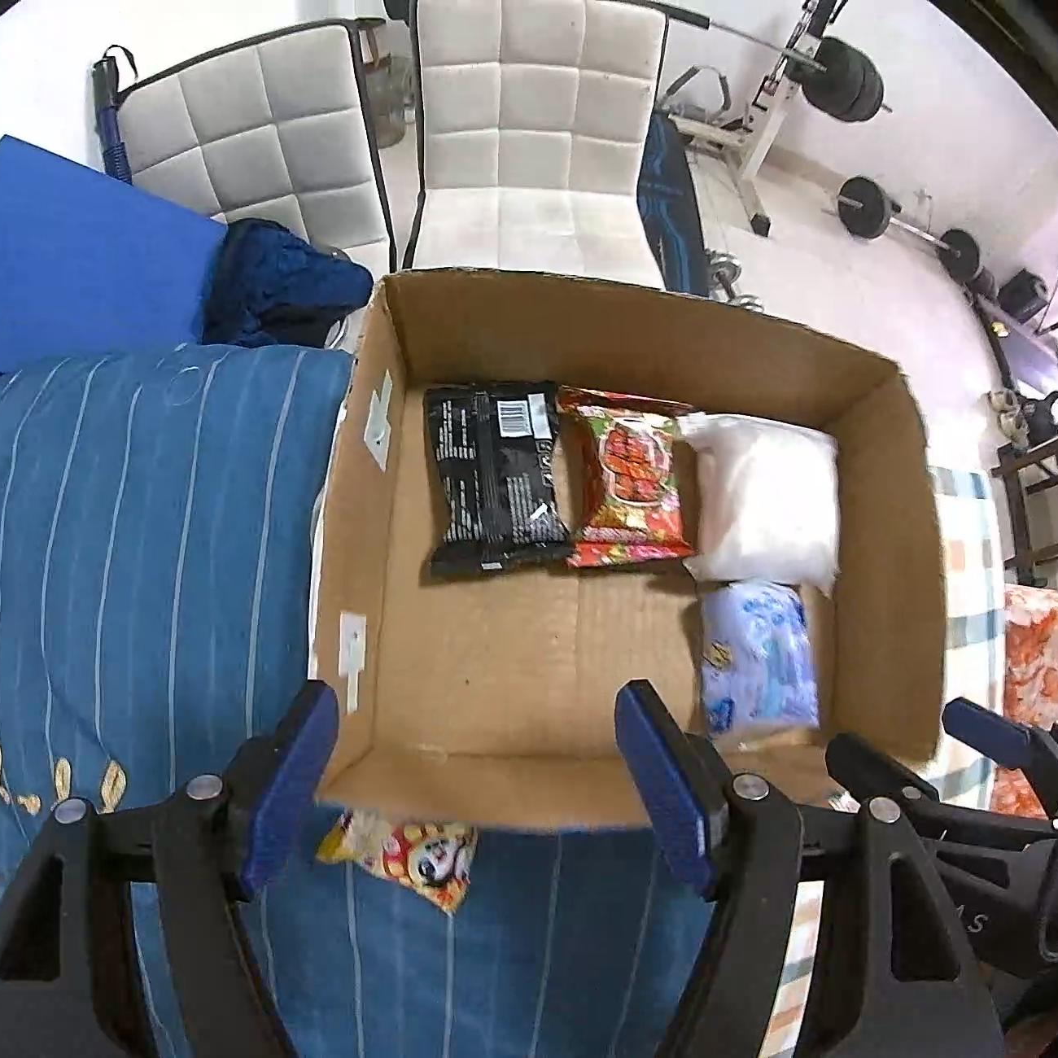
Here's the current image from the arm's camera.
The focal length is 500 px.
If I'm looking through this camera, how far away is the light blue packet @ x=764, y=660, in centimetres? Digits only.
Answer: 25.4
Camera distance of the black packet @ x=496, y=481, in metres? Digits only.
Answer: 0.291
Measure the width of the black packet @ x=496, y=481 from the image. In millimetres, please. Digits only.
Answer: 69
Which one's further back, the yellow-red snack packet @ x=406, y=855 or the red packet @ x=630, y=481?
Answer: red packet
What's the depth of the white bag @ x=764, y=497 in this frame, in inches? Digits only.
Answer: 10.0
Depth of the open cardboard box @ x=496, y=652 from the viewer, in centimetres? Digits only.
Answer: 29.6
